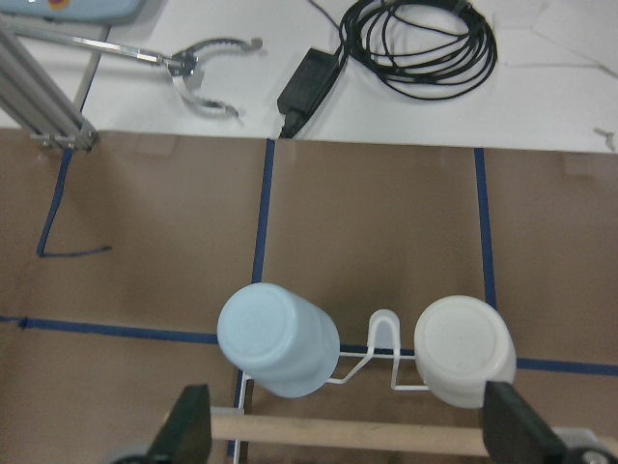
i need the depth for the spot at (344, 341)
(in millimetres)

Measured from the camera, the spot at (344, 341) is 439 millimetres away.

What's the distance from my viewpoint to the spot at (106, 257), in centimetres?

Measured from the camera, the spot at (106, 257) is 48.5 centimetres away.

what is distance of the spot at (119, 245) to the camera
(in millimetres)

Along the camera's viewing axis, the spot at (119, 245) is 490 millimetres out.

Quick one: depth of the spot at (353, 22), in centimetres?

The spot at (353, 22) lies at roughly 67.4 centimetres from the camera.

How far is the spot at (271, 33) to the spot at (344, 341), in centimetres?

In the real scene, the spot at (271, 33) and the spot at (344, 341) are separated by 49.4 centimetres, point to point.

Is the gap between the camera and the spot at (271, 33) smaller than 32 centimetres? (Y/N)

N

